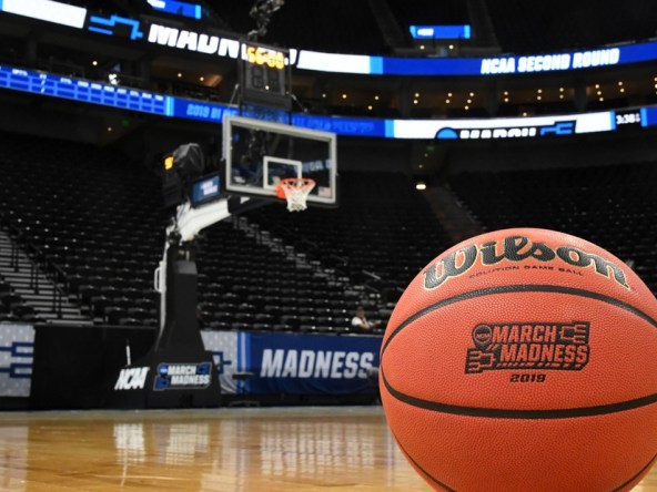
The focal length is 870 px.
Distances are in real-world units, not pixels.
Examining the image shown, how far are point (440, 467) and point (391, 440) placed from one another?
10.9 ft

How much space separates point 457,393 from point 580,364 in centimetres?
29

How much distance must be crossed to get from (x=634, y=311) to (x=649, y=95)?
27.2 meters

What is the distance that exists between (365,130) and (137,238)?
860 cm

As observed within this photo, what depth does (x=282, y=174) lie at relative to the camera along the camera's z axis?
12203mm

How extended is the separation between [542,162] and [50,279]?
53.9 feet

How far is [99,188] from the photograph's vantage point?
20484mm

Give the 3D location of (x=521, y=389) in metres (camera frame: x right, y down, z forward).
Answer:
(0.43, 0.32, 1.93)

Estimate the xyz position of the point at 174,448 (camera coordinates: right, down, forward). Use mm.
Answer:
(-786, 1038, 4503)

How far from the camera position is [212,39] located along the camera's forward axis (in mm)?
22557

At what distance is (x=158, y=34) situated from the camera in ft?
71.8

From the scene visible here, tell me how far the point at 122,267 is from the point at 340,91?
12788 mm

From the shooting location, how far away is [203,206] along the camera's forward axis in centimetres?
1213

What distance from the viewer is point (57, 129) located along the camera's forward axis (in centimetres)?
2340

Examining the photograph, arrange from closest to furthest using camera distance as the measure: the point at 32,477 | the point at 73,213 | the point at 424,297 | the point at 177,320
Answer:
the point at 424,297, the point at 32,477, the point at 177,320, the point at 73,213

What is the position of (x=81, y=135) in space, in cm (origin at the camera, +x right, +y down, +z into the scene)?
(-662, -296, 2370)

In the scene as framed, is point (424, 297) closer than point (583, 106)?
Yes

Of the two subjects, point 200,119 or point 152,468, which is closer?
point 152,468

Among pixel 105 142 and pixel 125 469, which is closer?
pixel 125 469

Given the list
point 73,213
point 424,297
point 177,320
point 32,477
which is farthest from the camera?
point 73,213

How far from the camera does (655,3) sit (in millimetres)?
26771

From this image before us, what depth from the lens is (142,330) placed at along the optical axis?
13.0 metres

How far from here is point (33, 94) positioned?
20661 mm
